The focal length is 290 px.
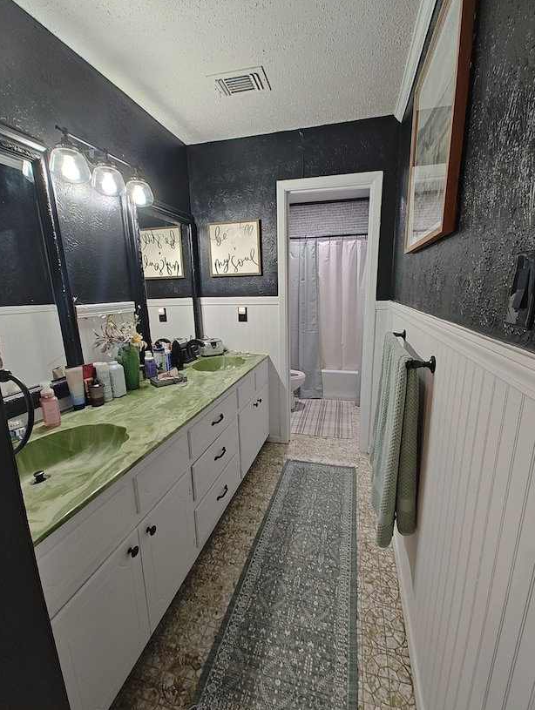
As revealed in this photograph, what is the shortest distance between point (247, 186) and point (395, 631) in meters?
2.80

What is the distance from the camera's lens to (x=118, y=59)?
4.64 ft

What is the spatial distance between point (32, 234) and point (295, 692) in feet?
6.63

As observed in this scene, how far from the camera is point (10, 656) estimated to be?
0.49 meters

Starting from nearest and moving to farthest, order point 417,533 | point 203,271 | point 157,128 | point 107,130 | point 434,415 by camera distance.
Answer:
point 434,415 < point 417,533 < point 107,130 < point 157,128 < point 203,271

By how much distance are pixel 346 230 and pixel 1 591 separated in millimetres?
3745

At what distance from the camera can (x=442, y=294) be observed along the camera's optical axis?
0.90m

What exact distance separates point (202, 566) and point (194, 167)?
2.75m

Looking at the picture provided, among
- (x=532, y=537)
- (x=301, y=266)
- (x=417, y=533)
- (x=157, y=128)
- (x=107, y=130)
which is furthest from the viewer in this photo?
(x=301, y=266)

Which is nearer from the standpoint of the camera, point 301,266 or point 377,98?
point 377,98

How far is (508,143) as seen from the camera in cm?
53

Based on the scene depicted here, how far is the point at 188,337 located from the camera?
96.8 inches

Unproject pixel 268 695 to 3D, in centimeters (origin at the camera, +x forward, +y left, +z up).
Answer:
(104, -1, -119)

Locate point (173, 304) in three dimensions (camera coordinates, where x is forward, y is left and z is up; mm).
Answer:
(2244, 719, 393)

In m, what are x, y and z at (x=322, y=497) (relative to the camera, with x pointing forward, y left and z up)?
(1.98, -0.37, -0.96)

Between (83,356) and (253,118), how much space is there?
189 cm

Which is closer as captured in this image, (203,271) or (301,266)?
(203,271)

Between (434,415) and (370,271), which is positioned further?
(370,271)

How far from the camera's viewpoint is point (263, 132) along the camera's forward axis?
2163mm

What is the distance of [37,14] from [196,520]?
227 cm

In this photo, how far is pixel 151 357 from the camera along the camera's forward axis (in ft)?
5.92

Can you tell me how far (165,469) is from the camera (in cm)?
116

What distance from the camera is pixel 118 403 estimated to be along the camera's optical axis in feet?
4.84
